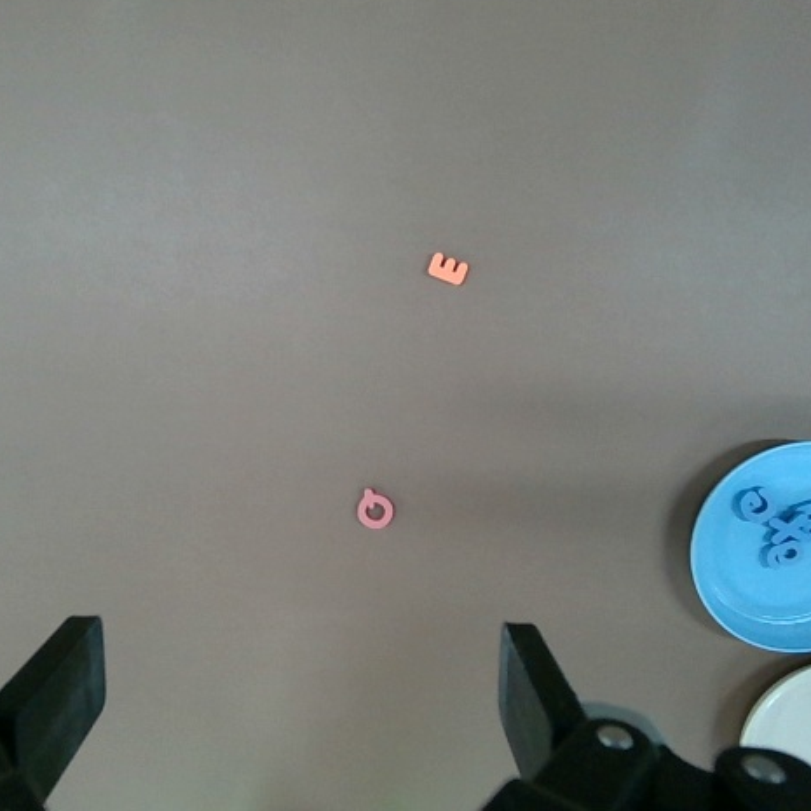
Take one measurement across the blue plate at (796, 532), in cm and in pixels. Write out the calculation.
Real span ≈ 19.6 cm
Edge pixels: (794, 443), (794, 651)
Apparent span = 651 - 443 = 208 px
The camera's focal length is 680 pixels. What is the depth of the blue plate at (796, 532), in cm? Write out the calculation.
Distance = focal length * real span / apparent span = 680 * 19.6 / 208 = 64.1 cm
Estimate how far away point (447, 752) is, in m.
0.673
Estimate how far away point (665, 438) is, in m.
0.616
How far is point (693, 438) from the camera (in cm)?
61.5
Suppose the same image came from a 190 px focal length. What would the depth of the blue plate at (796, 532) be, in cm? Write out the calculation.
Distance = focal length * real span / apparent span = 190 * 19.6 / 208 = 17.9 cm
